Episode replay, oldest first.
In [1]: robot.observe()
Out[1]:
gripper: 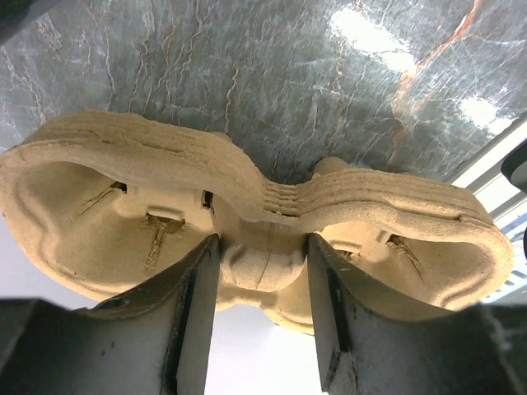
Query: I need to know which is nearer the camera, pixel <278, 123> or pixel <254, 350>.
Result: pixel <278, 123>
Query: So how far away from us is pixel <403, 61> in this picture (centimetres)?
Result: 14.3
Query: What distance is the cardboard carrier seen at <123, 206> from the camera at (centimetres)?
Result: 17.0
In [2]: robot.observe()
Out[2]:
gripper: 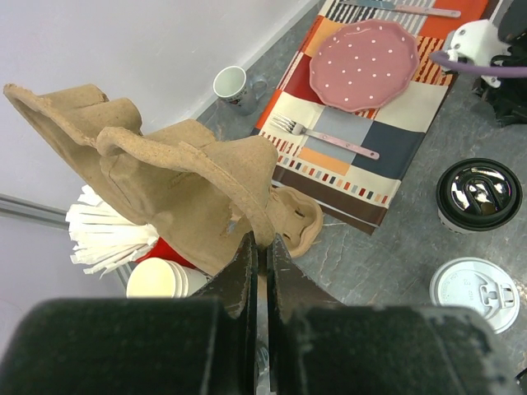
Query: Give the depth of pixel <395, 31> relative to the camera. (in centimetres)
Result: 59.3
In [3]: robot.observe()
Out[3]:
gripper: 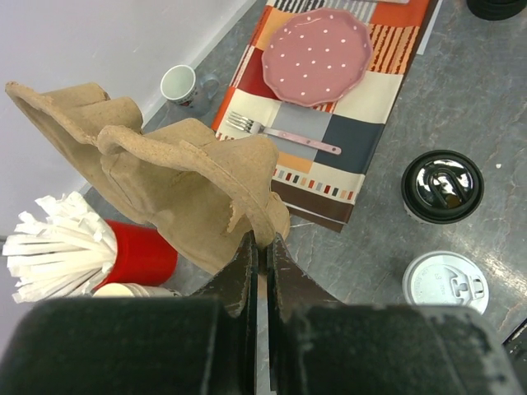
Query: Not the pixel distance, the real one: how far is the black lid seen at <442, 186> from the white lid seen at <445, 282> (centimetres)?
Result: 11.1
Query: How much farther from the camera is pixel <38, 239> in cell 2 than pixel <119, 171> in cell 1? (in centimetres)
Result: 52.8
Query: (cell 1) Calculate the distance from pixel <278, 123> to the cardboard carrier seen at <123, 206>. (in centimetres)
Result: 9.2
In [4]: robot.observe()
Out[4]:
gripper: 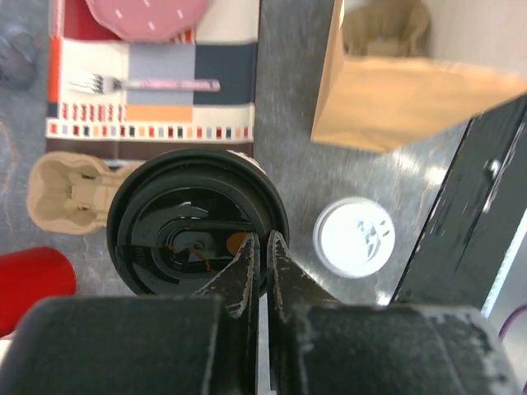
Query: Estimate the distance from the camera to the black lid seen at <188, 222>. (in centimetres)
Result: 14.4
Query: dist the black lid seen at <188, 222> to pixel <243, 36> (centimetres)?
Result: 39.6
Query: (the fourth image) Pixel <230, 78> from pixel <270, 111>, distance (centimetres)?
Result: 7.3
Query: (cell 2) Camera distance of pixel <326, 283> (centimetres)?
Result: 53.0
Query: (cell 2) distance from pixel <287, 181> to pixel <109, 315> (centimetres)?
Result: 57.5
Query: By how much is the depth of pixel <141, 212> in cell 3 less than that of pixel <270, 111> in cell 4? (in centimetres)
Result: 27.9
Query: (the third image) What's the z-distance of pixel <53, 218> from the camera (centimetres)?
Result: 43.1
